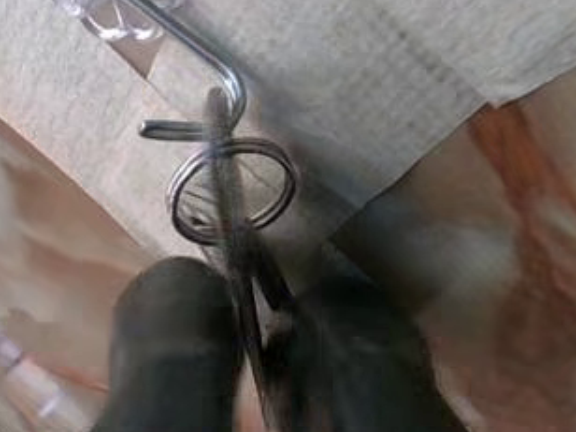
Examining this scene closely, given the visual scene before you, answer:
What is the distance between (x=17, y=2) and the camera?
3.99 inches

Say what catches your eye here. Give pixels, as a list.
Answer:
- wire hook (165, 27)
- keys (251, 305)

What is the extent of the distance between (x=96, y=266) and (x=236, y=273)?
0.048 m

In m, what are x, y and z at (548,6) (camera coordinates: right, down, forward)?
(0.023, -0.018, 0.070)

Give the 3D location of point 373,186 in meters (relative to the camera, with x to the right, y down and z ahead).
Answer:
(0.010, -0.004, 0.093)

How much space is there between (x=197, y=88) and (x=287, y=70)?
0.56 inches

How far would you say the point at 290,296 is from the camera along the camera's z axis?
10.7 cm

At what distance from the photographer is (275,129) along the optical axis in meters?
0.094

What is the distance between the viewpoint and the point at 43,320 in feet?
0.572

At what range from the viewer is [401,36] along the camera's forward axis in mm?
79

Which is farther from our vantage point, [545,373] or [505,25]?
[545,373]

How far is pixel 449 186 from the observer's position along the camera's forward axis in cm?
8.9

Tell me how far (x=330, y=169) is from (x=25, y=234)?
0.261 feet

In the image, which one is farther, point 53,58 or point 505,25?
point 53,58

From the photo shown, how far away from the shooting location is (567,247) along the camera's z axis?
0.088 metres

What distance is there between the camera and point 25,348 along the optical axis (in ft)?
0.641
